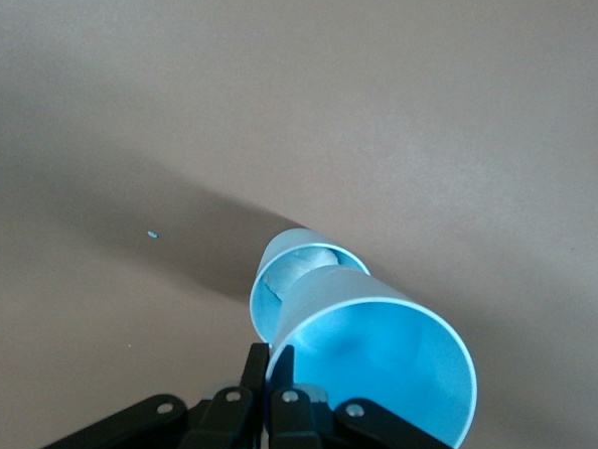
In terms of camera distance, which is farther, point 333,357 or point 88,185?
point 88,185

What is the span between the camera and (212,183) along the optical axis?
0.290 m

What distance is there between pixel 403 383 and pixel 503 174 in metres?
0.213

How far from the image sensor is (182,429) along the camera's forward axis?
4.22 inches

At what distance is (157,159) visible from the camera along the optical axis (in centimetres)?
28.2

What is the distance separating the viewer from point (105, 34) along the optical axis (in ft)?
0.856

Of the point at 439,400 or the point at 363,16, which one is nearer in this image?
the point at 439,400

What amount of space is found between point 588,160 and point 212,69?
0.305 meters

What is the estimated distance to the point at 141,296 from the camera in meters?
0.303

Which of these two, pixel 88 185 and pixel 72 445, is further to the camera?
pixel 88 185

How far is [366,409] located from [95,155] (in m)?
0.256

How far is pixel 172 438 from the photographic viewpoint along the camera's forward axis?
105 millimetres

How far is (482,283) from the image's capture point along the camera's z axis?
333 millimetres

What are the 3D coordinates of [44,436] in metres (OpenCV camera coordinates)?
(-0.214, 0.179, 0.320)

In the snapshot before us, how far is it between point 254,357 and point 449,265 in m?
0.230

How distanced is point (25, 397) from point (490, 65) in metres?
0.449

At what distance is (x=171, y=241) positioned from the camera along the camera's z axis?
0.296 metres

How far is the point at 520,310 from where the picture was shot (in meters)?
0.344

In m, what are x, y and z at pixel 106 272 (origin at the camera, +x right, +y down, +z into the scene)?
(-0.148, 0.037, 0.296)

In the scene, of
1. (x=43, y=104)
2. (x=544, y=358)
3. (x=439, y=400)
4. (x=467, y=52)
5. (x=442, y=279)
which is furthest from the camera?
(x=544, y=358)

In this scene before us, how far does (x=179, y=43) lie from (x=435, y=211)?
22.7 cm

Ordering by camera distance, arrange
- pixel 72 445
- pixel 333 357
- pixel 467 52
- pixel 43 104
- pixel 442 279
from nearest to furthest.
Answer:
pixel 72 445
pixel 333 357
pixel 43 104
pixel 467 52
pixel 442 279

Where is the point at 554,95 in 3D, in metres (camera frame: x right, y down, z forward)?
(0.198, -0.100, 0.304)
